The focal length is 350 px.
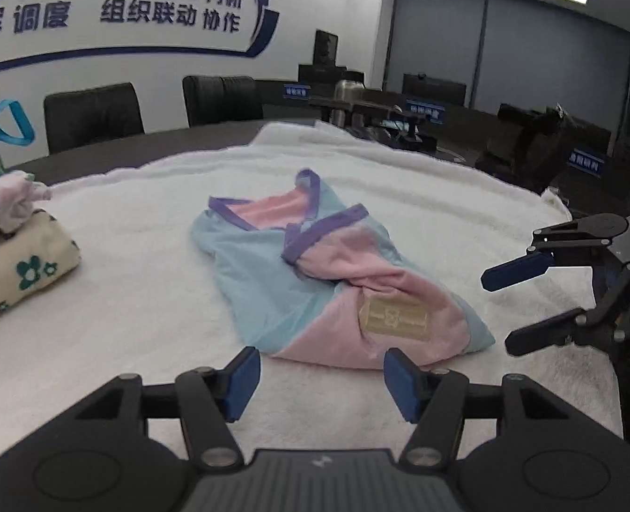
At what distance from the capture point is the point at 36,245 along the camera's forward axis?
7.93 inches

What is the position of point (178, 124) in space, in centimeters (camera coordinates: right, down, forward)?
(-114.8, -111.1, 263.3)

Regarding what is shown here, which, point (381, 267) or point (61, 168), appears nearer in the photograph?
point (381, 267)

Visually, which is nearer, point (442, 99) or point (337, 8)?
point (442, 99)

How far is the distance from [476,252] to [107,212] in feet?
1.409

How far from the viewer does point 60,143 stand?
113.9cm

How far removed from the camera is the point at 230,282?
24.4 cm

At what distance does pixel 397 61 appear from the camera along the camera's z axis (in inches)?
153.40

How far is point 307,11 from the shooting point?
321.6 centimetres

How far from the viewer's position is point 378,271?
0.669 feet

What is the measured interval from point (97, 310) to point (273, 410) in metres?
0.147

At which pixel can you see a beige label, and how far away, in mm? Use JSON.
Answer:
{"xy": [394, 320], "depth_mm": 191}

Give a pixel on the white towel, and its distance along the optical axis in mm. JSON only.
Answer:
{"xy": [136, 308], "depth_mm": 218}

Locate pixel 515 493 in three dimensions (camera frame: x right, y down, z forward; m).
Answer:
(0.034, 0.040, 0.042)

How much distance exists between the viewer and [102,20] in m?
1.695

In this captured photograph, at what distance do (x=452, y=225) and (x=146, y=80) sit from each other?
2.683 m

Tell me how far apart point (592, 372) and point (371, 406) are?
0.610 feet

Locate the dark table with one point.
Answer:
(174, 140)

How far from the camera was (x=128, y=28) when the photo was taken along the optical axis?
1893mm
